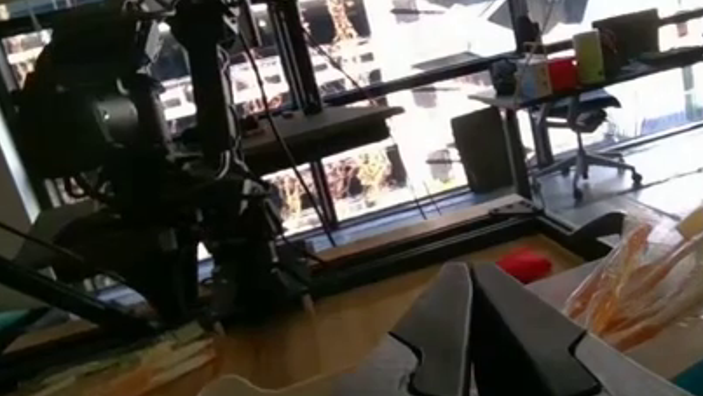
Query: Please tell me the depth of the surface at x=105, y=152 as seen from the camera. Measure in cm. Answer in JSON.
Result: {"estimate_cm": 44}
Query: Please tell me the depth of the surface at x=590, y=142 as seen from the camera. Measure in cm. Answer in JSON.
Result: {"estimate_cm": 357}
Query: Please tell me the depth of the surface at x=499, y=126 as seen from the camera. Measure in cm. Answer in JSON.
Result: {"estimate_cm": 342}
Query: Please tell me the depth of the surface at x=496, y=307 as seen from the camera. Measure in cm. Answer in JSON.
Result: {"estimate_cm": 8}
Query: Please tell me the depth of the surface at x=0, y=27 as seen from the camera. Measure in cm. Answer in JSON.
Result: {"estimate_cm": 322}
Query: Please tell me the depth of the surface at x=466, y=170 as seen from the camera. Measure in cm. Answer in JSON.
Result: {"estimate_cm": 348}
Query: So how far away from us is the surface at x=339, y=285 in this picture? Measure in cm. Answer in JSON.
Result: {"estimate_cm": 72}
